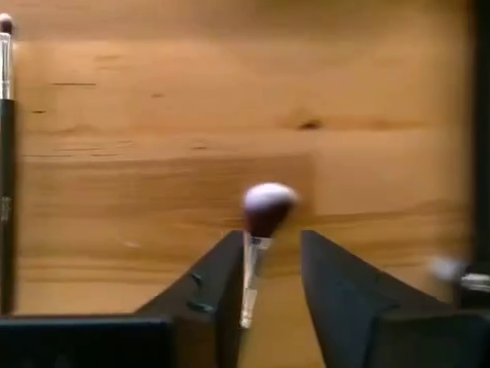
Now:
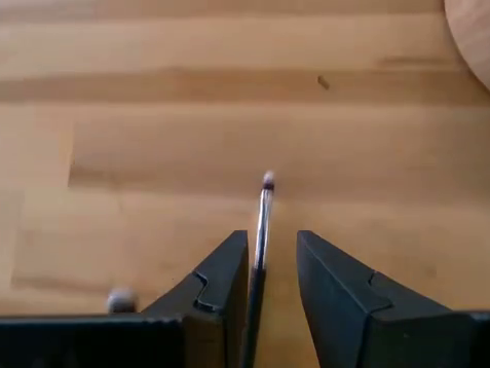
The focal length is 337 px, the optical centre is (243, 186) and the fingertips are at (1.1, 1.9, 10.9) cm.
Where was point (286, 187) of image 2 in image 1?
[28, 30]
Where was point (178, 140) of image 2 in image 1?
out of view
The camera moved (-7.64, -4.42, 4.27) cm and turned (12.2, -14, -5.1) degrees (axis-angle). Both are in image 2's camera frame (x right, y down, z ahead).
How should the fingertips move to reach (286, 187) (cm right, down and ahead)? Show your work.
Match in image 1: (28, 30)
Lens distortion: small
Corrected for the turn = (28, 30) rotated by (-12.2, 14, 5.1) degrees = (149, 110)
Shift in x = 149 - 286 = -137 px
Pixels from centre = 149 - 243 = -94 px
Depth = (focal length * move right - pixels from centre * move ahead) / shift = (337 * (-7.64) - (-94) * 4.27) / (-137) = (-2574.68 - (-401.38)) / (-137) = -2173.3 / (-137) = 15.9 cm
Right of the camera = (x - centre x) * depth / focal length = (286 - 243) * 15.9 / 337 = 2.0 cm
Down from the camera = (y - centre y) * depth / focal length = (187 - 186) * 15.9 / 337 = 0.0 cm
Offset = (right, down, depth) - fingertips = (2.0, 0.0, 15.9) - (1.1, 1.9, 10.9) = (0.9, -1.9, 5.0) cm
Between the fingers? no
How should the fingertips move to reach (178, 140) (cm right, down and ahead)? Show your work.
Match in image 1: out of view, so can't triangulate
Depth by eye ~ 16.1 cm
Right of the camera = (x - centre x) * depth / focal length = (178 - 243) * 16.1 / 337 = -3.1 cm
Down from the camera = (y - centre y) * depth / focal length = (140 - 186) * 16.1 / 337 = -2.2 cm
Offset = (right, down, depth) - fingertips = (-3.1, -2.2, 16.1) - (1.1, 1.9, 10.9) = (-4.2, -4.1, 5.2) cm
Between the fingers? no
